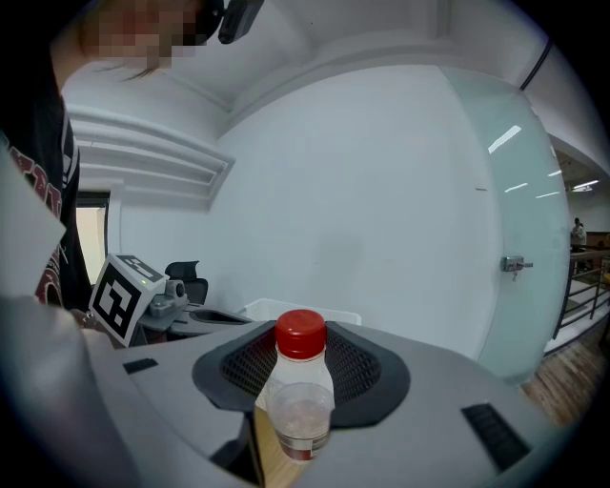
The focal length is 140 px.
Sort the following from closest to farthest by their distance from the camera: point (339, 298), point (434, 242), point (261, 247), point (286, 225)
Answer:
1. point (434, 242)
2. point (339, 298)
3. point (286, 225)
4. point (261, 247)

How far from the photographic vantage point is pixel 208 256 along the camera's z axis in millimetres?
1463

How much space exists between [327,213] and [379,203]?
314mm

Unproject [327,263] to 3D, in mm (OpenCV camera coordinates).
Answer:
(145, 94, 898)

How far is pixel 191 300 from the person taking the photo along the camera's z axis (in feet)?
2.83

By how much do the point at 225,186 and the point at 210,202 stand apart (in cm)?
31.1

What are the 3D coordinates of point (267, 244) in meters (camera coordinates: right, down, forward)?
(-0.286, -0.032, 1.092)

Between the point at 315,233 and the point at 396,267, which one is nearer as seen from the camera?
the point at 396,267

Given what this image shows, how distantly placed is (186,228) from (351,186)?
5.166 ft

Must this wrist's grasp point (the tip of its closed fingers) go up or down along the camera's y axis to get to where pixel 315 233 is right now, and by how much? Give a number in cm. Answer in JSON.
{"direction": "up", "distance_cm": 14.7}

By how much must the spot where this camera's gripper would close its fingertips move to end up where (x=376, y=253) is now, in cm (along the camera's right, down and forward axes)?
(41.4, -2.8, 66.4)

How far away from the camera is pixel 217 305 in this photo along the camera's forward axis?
1489mm

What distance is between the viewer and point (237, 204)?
121.0 centimetres

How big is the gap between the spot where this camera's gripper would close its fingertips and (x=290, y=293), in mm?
972

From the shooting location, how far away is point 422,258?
2.165 ft

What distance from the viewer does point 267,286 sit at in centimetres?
112.5

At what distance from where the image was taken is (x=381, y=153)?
0.70 metres

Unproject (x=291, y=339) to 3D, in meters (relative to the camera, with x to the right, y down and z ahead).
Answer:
(-0.008, 0.058, 0.083)

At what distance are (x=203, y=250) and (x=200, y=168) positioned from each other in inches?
34.95

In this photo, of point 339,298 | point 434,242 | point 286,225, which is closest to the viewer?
point 434,242

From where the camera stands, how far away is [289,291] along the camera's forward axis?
3.403ft

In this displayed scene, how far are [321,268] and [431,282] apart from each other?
2.164 feet

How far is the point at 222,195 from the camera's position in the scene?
1304 mm

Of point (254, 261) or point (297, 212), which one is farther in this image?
point (254, 261)

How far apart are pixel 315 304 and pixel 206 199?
1592mm

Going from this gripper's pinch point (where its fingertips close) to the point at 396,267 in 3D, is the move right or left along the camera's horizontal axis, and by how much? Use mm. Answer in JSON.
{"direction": "right", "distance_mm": 520}

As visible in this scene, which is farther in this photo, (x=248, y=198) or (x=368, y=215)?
(x=248, y=198)
